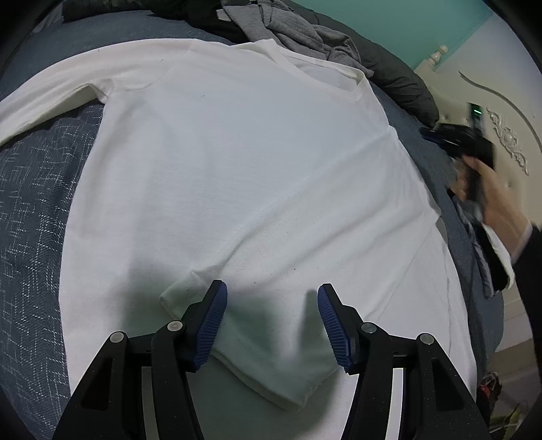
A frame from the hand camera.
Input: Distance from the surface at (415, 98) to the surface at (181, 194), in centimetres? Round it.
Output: 110 cm
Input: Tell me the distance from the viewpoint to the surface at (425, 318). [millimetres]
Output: 185 mm
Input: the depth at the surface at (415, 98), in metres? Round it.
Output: 0.67 m
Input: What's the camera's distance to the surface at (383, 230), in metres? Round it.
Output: 0.20 m
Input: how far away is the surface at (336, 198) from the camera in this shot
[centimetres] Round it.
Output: 19 cm
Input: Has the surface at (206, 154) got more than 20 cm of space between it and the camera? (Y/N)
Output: N
